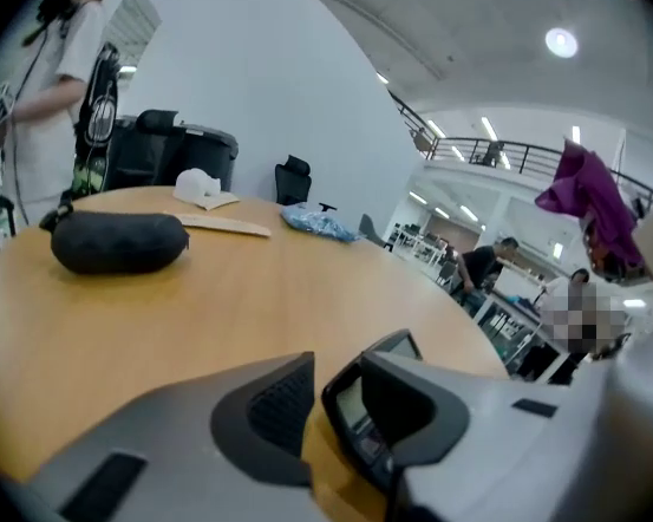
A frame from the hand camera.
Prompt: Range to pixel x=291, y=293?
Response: Around 8.8in.

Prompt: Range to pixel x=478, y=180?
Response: Around 107.3in.

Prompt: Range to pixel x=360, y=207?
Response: Around 100.2in.

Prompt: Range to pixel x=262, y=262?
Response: Around 10.5in.

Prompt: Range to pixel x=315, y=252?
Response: Around 15.4in.

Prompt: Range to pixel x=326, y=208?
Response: Around 78.0in.

